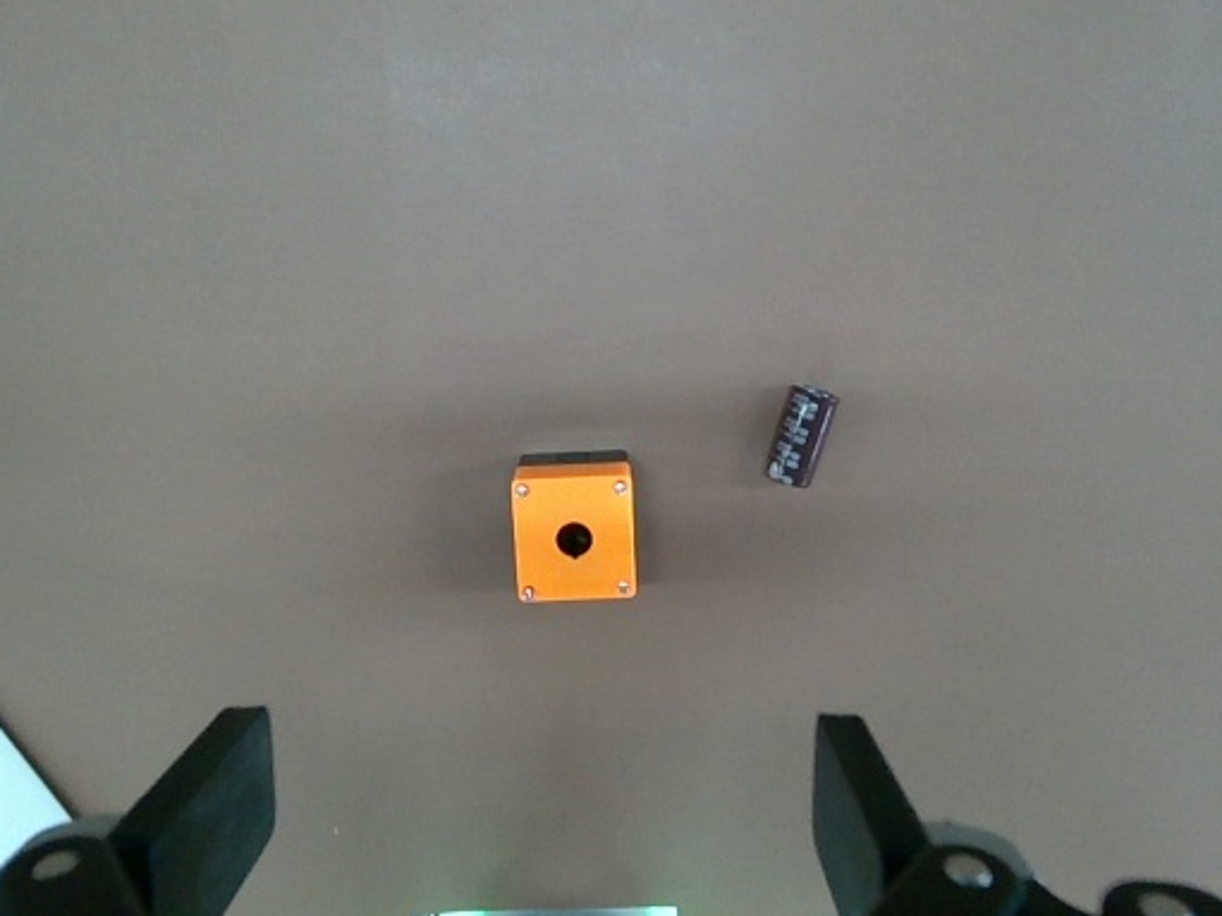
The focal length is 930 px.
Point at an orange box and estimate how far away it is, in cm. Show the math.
Pixel: (572, 498)
Opposite edges: (515, 529), (632, 524)
Apparent size = √((632 − 515)² + (529 − 524)²) = 117 px
Physical size ≈ 7.0 cm
Depth = focal length × physical size / apparent size = 930 × 7.0 / 117 = 55.6 cm
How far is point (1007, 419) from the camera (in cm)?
61.0
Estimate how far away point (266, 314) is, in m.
0.589
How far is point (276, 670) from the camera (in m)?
0.640
